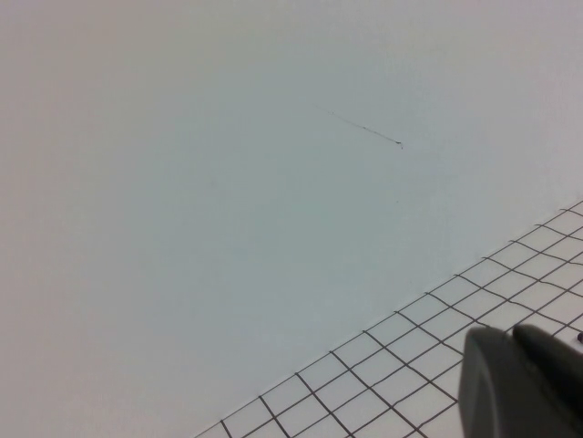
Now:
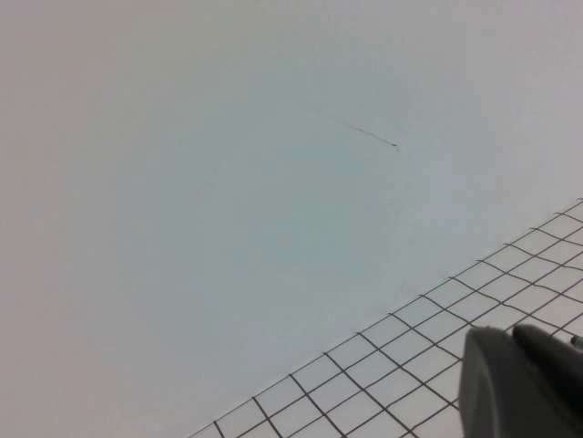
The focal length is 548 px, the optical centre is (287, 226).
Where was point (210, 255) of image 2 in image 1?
[216, 254]
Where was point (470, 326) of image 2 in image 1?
[476, 323]
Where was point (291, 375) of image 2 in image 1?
[297, 374]
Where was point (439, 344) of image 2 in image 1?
[445, 342]
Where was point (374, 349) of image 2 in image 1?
[380, 348]
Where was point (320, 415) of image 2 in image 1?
[326, 414]
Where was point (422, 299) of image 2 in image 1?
[427, 297]
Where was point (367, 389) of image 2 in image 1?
[373, 387]
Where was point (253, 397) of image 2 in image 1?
[260, 396]
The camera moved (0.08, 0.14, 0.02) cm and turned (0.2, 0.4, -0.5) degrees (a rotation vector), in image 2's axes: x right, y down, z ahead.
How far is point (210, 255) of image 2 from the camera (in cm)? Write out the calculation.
Same point in image 1: (216, 254)
Lens distortion: small
With the camera's turn undone = (216, 254) rotated by (-0.2, -0.4, 0.5) degrees = (212, 255)
Disparity in x = 212 − 210 = 2 px, too small to triangulate
Estimated depth ≈ 54.3 cm
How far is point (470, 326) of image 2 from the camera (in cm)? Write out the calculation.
Same point in image 1: (476, 323)
Lens distortion: small
With the camera's turn undone = (476, 323) rotated by (-0.2, -0.4, 0.5) degrees = (471, 326)
Disparity in x = 471 − 470 = 1 px, too small to triangulate
Estimated depth ≈ 64.6 cm
